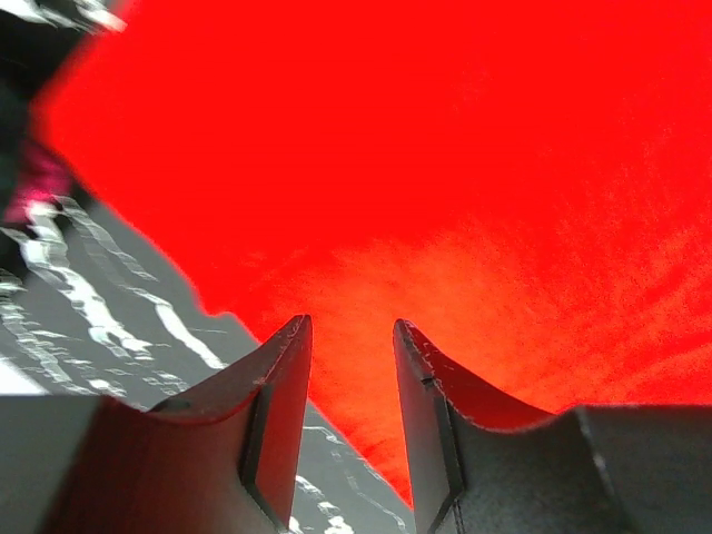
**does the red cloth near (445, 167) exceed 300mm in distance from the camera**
no

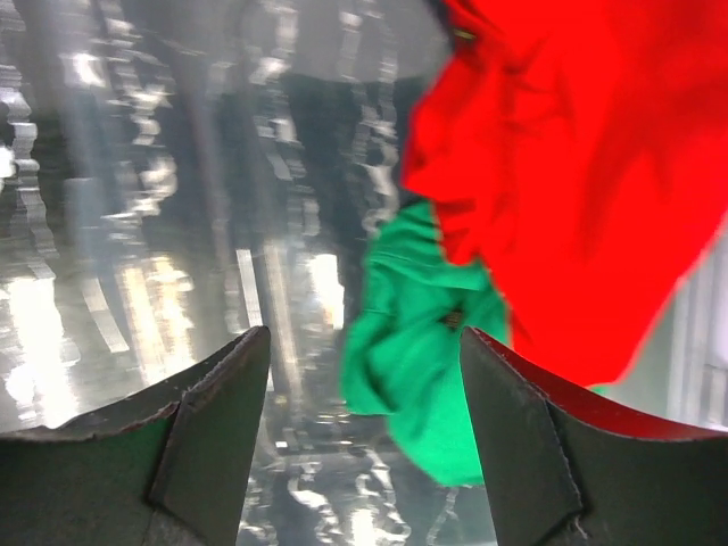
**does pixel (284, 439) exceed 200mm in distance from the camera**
yes

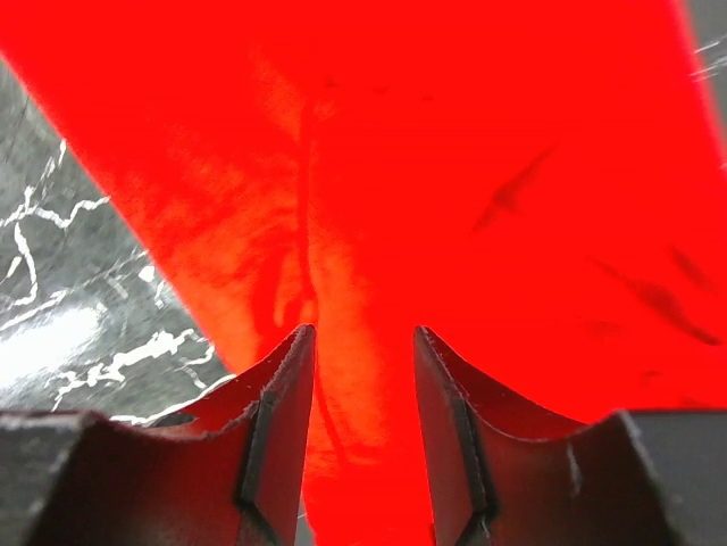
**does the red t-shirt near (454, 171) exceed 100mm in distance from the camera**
yes

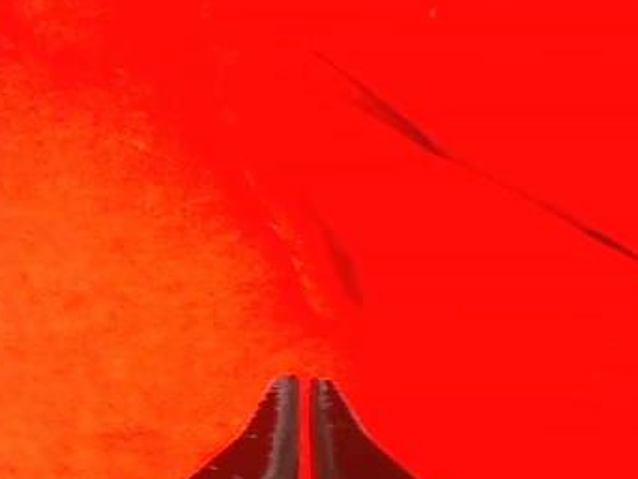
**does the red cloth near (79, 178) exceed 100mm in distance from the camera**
yes

